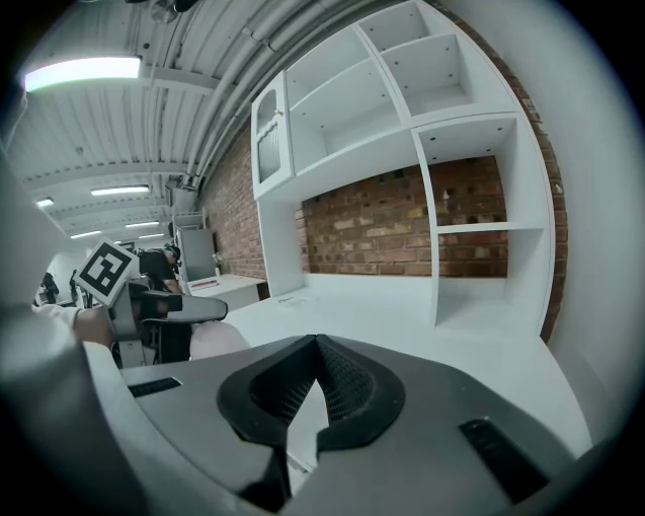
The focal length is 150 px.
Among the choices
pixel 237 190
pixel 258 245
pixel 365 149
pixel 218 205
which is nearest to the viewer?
pixel 365 149

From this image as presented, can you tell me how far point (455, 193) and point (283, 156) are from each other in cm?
67.8

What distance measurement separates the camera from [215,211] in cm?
212.3

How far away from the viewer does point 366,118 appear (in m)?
0.531

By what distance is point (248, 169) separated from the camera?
1.313 m

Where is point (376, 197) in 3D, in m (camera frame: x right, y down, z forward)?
(0.245, -0.277, 0.650)

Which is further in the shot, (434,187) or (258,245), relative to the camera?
(258,245)

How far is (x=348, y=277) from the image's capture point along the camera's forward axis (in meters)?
0.719

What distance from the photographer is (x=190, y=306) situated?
0.460 ft

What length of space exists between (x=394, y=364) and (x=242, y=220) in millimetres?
1758

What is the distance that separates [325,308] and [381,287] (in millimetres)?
252

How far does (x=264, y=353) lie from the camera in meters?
0.078

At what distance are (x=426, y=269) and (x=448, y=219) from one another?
0.706 ft

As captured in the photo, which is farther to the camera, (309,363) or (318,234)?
(318,234)

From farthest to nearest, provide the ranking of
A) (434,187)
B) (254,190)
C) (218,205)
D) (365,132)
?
(218,205) → (254,190) → (365,132) → (434,187)

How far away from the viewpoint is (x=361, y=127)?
0.554 m

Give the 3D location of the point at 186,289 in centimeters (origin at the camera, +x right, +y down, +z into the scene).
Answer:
(-205.9, 48.1, 185.5)

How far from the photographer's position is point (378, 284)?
0.628 metres

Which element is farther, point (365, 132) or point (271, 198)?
point (271, 198)

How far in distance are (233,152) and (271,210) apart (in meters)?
1.551

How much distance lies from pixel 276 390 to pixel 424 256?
2.201ft

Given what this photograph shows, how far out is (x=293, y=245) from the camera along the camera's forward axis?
0.870 metres

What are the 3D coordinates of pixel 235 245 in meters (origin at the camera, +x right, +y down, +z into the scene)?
(-1.058, -0.147, 1.714)
